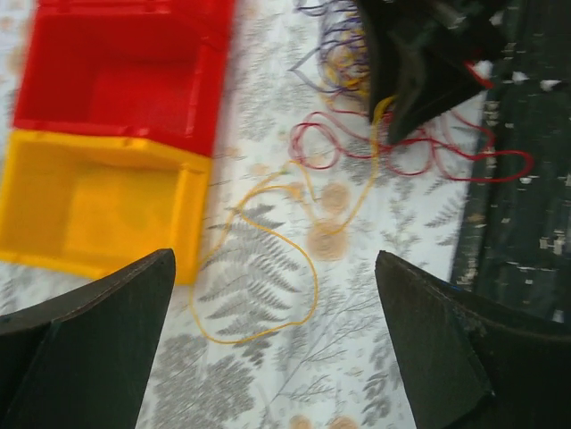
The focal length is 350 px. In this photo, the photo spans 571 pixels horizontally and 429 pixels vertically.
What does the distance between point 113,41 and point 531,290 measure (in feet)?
1.51

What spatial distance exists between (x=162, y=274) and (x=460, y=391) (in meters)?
0.11

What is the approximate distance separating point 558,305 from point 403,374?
26.5 cm

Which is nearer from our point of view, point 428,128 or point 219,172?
point 428,128

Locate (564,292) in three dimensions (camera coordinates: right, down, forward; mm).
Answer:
(244, 64, 295)

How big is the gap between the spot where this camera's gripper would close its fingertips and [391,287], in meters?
0.05

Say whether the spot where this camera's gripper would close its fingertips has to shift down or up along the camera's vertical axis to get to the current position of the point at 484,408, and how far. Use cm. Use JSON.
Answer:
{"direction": "down", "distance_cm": 2.3}

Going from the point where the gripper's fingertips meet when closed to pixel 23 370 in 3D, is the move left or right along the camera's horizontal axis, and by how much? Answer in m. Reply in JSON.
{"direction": "left", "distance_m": 0.044}

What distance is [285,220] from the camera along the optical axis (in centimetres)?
34.3

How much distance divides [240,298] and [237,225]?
0.07m

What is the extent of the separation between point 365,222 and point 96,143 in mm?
250

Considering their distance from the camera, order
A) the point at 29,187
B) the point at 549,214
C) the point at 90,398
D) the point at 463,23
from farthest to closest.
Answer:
the point at 29,187
the point at 549,214
the point at 463,23
the point at 90,398

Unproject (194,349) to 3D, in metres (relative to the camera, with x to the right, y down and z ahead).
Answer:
(-0.084, 0.130, 0.346)

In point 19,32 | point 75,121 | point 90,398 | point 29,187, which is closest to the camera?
point 90,398

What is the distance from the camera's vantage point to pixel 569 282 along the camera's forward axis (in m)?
0.29

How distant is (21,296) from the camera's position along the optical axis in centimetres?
38.6

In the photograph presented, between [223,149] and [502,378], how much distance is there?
1.076 feet

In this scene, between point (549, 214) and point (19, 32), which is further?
point (19, 32)

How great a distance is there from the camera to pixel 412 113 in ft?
0.84

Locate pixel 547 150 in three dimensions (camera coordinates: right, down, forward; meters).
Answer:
(0.242, -0.060, 0.311)

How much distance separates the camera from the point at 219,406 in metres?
0.34

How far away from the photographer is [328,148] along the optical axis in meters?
0.34

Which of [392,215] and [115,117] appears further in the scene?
[115,117]

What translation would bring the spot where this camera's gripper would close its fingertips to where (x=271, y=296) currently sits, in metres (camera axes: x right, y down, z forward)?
(-0.005, 0.058, 0.188)

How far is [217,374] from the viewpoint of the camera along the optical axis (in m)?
0.34

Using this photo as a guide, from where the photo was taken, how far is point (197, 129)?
0.32 metres

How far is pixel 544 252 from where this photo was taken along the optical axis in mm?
303
